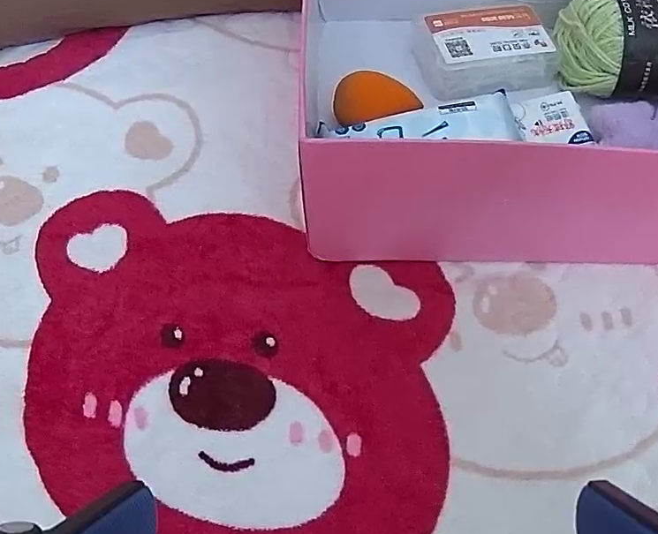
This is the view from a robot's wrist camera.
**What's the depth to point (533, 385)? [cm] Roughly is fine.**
Roughly 34 cm

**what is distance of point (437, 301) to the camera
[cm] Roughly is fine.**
Roughly 36 cm

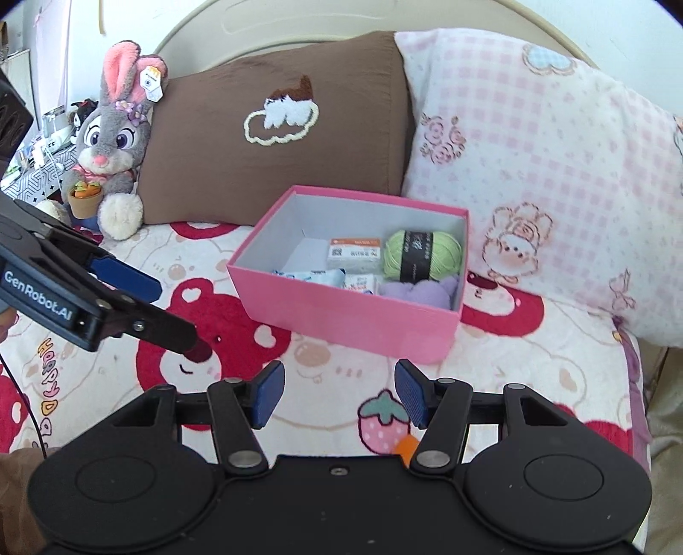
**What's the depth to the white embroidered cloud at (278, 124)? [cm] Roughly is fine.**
Roughly 47 cm

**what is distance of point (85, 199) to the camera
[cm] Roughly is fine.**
Roughly 52 cm

